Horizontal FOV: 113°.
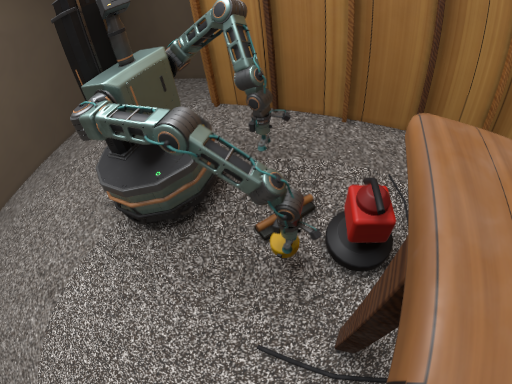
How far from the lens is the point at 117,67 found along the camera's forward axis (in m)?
0.76

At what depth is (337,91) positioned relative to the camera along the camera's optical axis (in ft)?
4.52

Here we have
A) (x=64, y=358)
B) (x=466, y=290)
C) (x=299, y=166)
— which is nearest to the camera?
(x=466, y=290)

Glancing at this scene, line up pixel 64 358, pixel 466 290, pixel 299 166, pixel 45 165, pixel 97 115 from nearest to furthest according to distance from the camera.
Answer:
pixel 466 290, pixel 97 115, pixel 64 358, pixel 299 166, pixel 45 165

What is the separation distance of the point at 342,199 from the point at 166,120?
31.50 inches

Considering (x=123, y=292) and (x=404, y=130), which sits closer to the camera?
(x=123, y=292)

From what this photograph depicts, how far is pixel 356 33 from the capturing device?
1.08 meters

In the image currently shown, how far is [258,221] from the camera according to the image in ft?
3.42

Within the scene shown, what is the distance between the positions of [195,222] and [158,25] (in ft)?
6.33

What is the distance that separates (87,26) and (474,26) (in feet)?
5.50

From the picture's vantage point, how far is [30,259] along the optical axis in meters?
0.99

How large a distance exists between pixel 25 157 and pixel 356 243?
2.31 metres

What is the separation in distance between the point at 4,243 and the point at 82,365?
1.11 meters

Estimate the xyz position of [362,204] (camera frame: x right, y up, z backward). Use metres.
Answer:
(0.311, -0.037, -0.714)

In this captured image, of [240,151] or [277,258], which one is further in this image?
[277,258]

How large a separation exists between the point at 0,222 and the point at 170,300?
160.7 cm

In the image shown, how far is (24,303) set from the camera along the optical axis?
817mm

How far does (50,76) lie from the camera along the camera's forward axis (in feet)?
4.90

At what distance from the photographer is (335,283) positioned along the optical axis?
2.699 ft

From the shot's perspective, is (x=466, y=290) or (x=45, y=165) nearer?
(x=466, y=290)

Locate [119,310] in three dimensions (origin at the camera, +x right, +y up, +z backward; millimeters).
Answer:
(-515, -447, -815)

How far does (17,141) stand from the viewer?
137.2cm

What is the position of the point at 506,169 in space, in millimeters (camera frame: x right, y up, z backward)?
(221, 20, -152)
